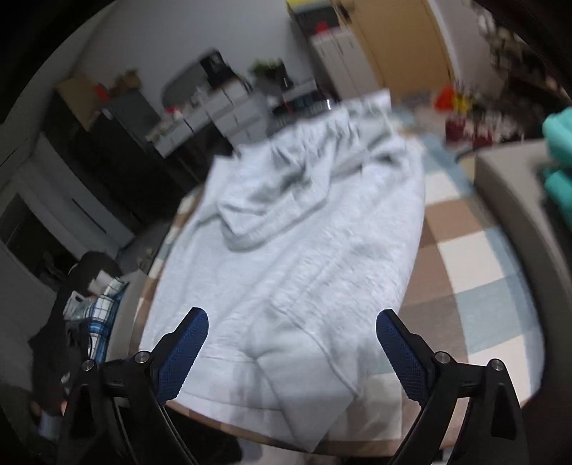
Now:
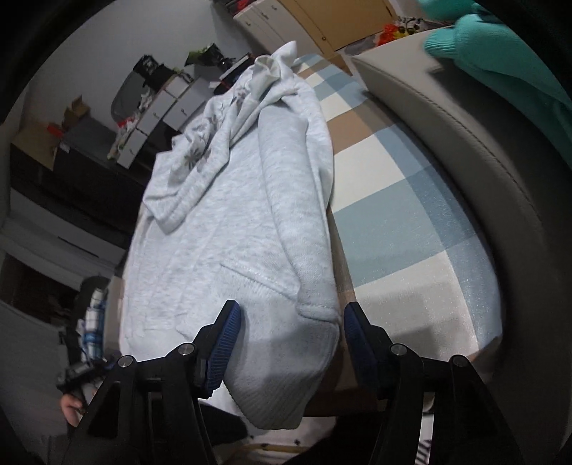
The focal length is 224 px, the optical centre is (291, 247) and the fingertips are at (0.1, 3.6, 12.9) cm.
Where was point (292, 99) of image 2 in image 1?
[402, 160]
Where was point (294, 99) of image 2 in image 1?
[403, 161]
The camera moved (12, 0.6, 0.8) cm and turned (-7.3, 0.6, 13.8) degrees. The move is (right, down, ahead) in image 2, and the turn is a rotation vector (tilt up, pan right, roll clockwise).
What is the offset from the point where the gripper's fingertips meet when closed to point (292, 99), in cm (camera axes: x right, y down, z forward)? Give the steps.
Match in image 1: (402, 160)
Lens distortion: too large to triangulate
Depth ≈ 23.9 cm
Right of the camera ≈ 0.1 cm
Down from the camera ≈ -18.8 cm
From the fingertips = (right, down, depth) − fingertips = (0.1, -18.8, 23.9) − (0.1, 3.6, 12.9) = (0.0, -22.4, 11.0) cm
If I closed now, would that point be between the fingertips? no
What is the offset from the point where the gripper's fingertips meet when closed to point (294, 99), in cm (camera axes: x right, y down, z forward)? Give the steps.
Match in image 1: (403, 161)
Lens distortion: too large to triangulate
Depth ≈ 23.8 cm
Right of the camera ≈ 0.4 cm
Down from the camera ≈ -18.8 cm
From the fingertips = (right, down, depth) − fingertips = (0.4, -18.8, 23.8) − (0.1, 3.6, 12.9) = (0.3, -22.4, 10.9) cm
If I closed now, would that point be between the fingertips? no
